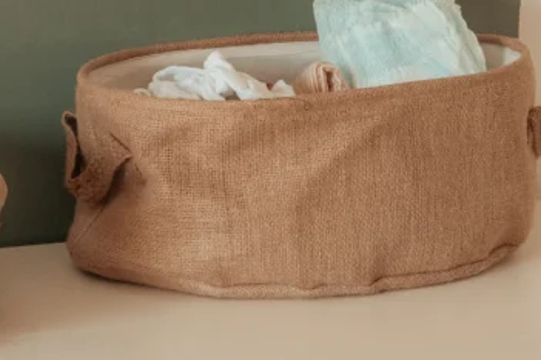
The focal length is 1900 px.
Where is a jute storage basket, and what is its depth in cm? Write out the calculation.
Position in the image: (301, 177)
Opposite edges: (70, 182), (532, 168)
Size in pixels = √((532 - 70)² + (182 - 168)²) = 462 px
Actual size ≈ 36.7 cm
Distance = focal length × actual size / size in pixels = 1900 × 36.7 / 462 = 150.9 cm
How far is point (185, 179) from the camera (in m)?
1.50
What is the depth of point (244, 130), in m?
1.48
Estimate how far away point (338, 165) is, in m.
1.49
